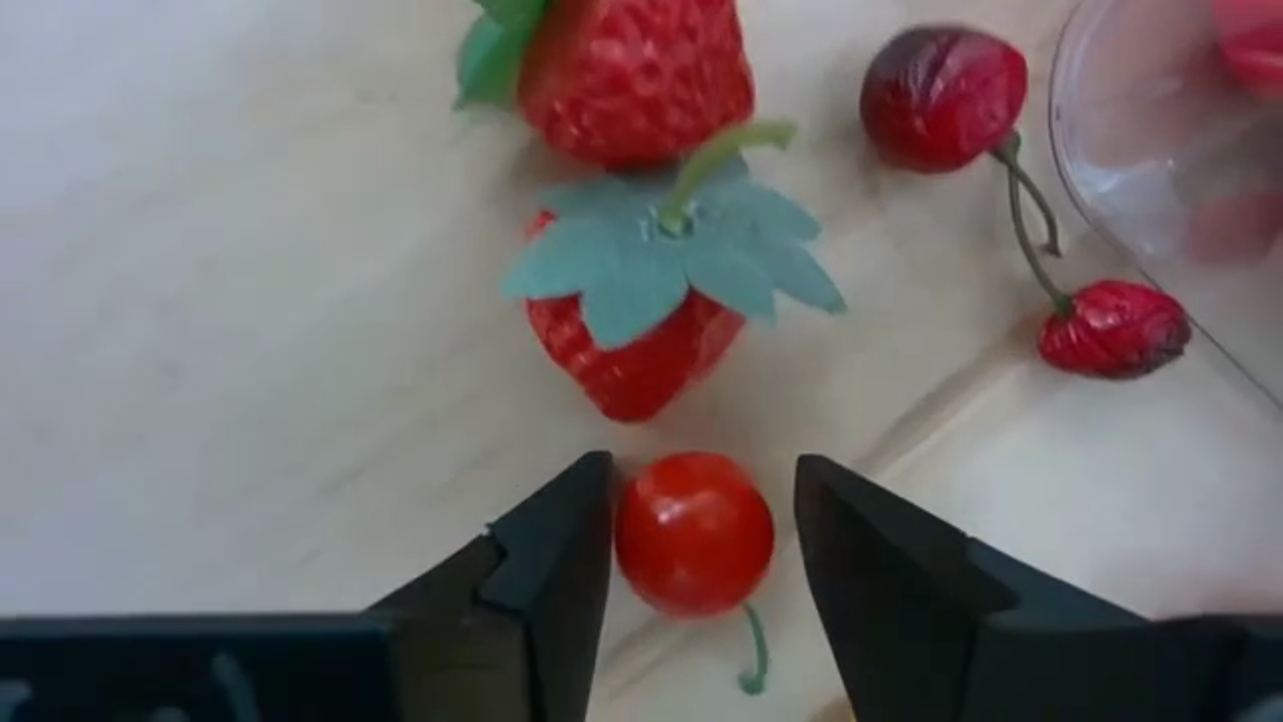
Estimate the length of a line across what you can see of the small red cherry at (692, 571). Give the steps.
True size: about 2.1 cm
Endpoints: (619, 567), (765, 575)
Size in pixels = sqrt((765 - 619)^2 + (575 - 567)^2) = 146 px
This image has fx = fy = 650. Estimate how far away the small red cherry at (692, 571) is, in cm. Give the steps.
Depth = focal length * true size / size in pixels = 650 * 2.1 / 146 = 9.3 cm
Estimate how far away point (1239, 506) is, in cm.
14.0
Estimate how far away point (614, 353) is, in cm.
8.2
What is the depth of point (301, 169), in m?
0.093
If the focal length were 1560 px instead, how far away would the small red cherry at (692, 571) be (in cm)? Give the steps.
Depth = focal length * true size / size in pixels = 1560 * 2.1 / 146 = 22.4 cm
